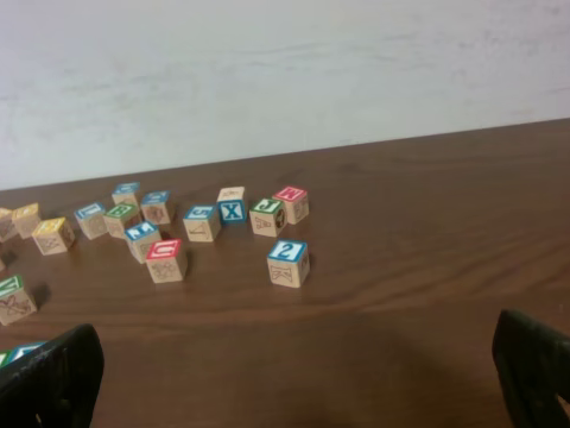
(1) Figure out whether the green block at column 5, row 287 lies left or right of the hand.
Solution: Left
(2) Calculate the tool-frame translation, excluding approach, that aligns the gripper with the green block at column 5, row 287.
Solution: Left by 265 millimeters; down by 140 millimeters
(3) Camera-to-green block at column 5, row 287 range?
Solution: Roughly 355 millimeters
